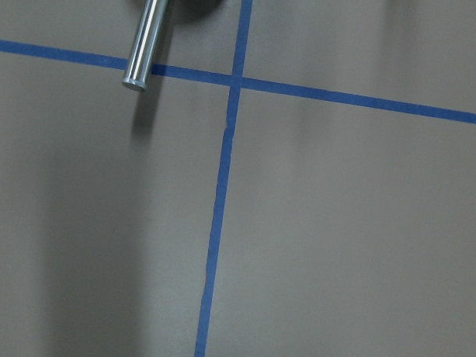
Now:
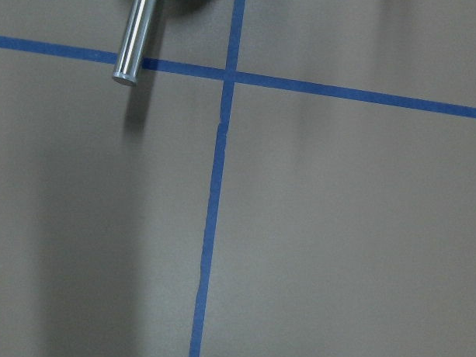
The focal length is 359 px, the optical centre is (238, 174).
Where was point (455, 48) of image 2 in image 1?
[457, 55]
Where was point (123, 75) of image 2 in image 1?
[133, 81]
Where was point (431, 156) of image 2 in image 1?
[433, 161]
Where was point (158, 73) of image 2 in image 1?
[165, 78]
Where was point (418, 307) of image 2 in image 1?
[420, 310]
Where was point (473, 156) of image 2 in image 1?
[475, 161]
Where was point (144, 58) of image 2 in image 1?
[153, 64]
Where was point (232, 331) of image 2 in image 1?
[237, 333]
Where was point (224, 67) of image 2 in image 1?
[230, 73]
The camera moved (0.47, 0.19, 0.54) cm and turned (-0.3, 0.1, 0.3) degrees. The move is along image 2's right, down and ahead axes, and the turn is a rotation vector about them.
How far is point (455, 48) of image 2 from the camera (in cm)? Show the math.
Same point in image 1: (457, 55)
Lens distortion: small
Corrected for the turn = (457, 55) rotated by (0.3, -0.1, -0.3) degrees = (456, 52)
Parallax in y = 52 - 48 = 4 px, too small to triangulate
Depth ≈ 34.7 cm
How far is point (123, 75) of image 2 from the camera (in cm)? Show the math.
Same point in image 1: (133, 81)
Lens distortion: small
Corrected for the turn = (133, 81) rotated by (0.3, -0.1, -0.3) degrees = (132, 79)
Parallax in x = 132 - 123 = 9 px, too small to triangulate
Depth ≈ 26.0 cm
